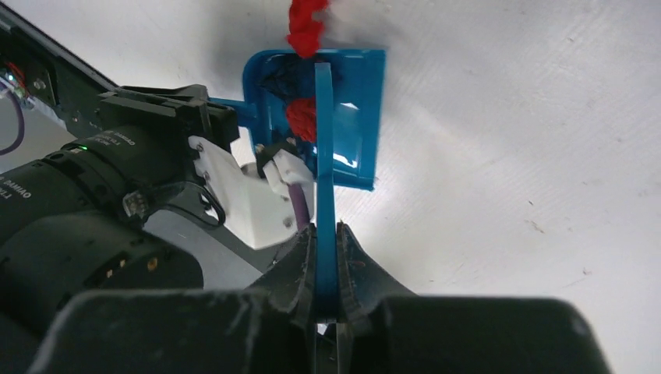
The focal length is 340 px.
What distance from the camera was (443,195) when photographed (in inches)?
11.46

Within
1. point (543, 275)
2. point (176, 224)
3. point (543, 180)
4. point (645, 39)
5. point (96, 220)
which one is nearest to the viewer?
point (96, 220)

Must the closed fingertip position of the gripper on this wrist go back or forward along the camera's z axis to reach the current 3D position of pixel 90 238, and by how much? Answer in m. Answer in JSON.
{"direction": "back", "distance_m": 0.019}

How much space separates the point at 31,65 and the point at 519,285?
0.639m

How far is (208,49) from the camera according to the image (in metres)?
0.308

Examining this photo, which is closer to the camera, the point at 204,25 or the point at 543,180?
the point at 543,180

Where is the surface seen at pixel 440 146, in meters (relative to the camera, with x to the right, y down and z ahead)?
(0.090, -0.030, 0.266)

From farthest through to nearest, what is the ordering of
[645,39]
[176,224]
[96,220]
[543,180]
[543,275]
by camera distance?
[176,224], [543,275], [543,180], [645,39], [96,220]

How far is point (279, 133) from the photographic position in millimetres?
307

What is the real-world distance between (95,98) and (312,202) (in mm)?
396

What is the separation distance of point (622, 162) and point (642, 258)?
0.287ft

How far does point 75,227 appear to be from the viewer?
0.447 feet

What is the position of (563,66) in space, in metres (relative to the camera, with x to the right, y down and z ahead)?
(0.144, -0.072, 0.202)

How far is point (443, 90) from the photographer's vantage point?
241 millimetres

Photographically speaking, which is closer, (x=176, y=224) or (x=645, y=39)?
(x=645, y=39)

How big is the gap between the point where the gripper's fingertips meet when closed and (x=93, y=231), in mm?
94

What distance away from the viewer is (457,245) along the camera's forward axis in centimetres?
31.6

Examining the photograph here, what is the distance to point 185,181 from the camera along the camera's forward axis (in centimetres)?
21.8

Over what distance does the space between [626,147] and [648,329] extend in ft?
0.595

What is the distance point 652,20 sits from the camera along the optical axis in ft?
0.574

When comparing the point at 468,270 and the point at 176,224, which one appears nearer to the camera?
the point at 468,270

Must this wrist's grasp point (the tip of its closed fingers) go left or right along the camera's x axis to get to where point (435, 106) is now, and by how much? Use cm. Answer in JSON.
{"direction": "right", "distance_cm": 8.2}

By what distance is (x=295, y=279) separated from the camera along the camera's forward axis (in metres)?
0.083

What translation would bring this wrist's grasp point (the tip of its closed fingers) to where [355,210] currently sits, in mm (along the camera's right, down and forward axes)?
(31, 8, 197)

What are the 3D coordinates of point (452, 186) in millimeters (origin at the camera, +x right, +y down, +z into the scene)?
(106, 1, 282)

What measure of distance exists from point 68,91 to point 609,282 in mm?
640

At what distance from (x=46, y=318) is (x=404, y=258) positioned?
0.989ft
